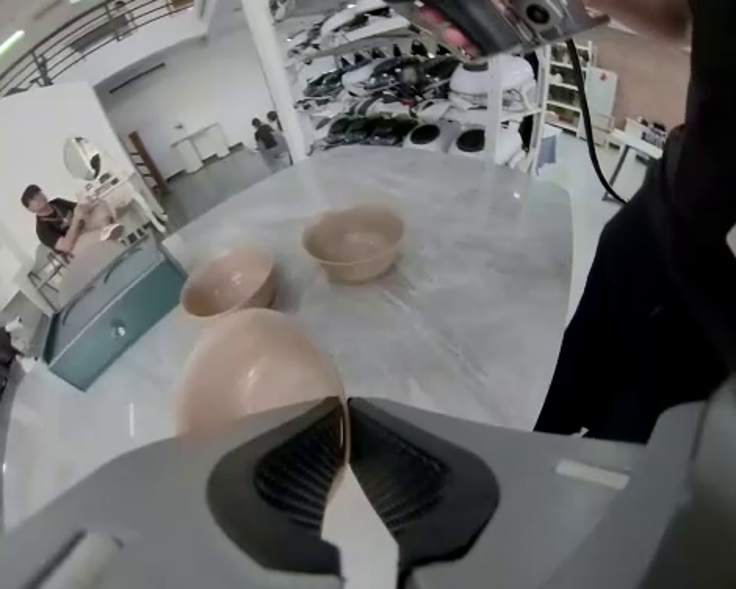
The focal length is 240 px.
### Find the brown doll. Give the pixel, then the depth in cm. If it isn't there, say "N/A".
N/A

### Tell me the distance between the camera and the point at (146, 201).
209 centimetres

